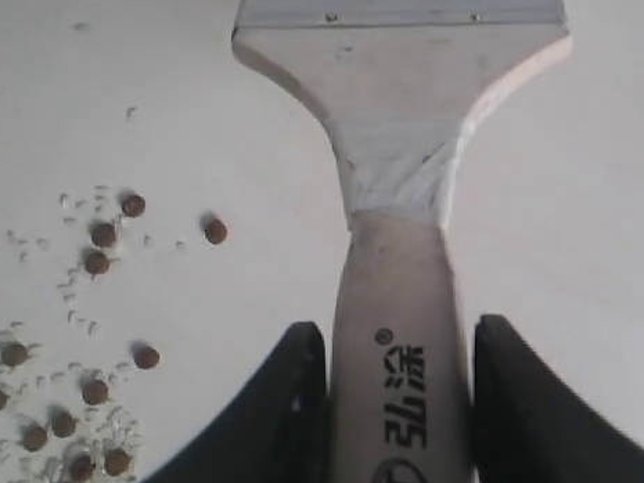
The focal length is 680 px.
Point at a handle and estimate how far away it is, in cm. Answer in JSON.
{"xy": [399, 469], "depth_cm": 9.8}
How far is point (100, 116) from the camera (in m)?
0.234
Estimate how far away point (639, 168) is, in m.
0.239
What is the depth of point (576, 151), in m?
0.238
